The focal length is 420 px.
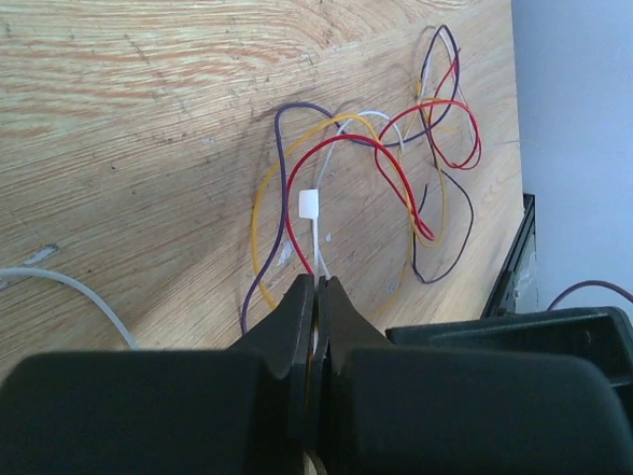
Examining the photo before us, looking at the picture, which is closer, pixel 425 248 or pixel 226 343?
pixel 226 343

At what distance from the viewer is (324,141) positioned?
0.219 meters

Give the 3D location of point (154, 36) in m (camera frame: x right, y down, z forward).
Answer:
(-0.054, -0.068, 0.140)

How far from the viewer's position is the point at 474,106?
0.431m

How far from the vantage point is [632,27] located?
0.543 metres

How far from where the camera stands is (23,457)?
30 mm

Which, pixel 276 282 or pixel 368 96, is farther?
pixel 368 96

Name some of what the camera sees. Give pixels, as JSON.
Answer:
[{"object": "zip tie", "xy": [309, 204]}]

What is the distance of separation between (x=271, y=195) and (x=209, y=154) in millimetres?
39

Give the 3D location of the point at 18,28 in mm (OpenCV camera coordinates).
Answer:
(-78, -55, 109)

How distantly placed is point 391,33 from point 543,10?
0.439 m

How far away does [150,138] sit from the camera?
0.141 m

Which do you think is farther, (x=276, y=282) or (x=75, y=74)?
(x=276, y=282)

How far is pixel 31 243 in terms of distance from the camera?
0.114 meters

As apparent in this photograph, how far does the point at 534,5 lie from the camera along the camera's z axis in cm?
58.1

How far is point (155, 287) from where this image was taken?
0.146 metres

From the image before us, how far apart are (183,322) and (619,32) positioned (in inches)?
26.35

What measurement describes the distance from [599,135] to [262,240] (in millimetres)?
638
